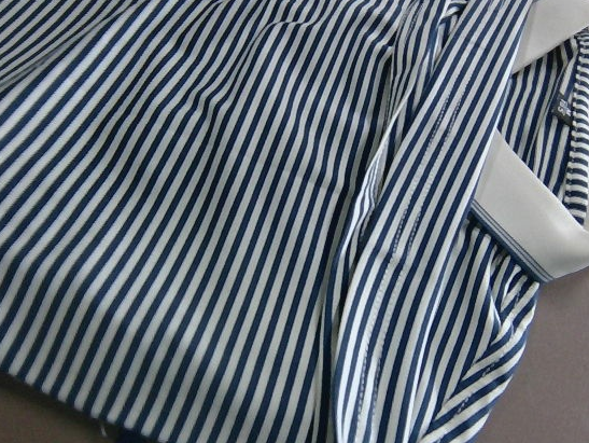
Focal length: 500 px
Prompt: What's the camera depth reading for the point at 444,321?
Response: 0.208 m.

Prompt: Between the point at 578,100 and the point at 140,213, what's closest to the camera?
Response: The point at 140,213.

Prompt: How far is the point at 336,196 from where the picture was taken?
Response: 0.220 m.

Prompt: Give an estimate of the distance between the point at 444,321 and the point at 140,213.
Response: 0.133 m.

